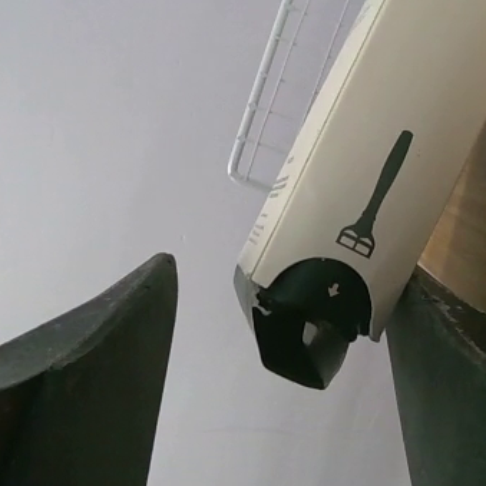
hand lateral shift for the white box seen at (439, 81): 0.034 m to the right
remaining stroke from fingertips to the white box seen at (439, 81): 0.012 m
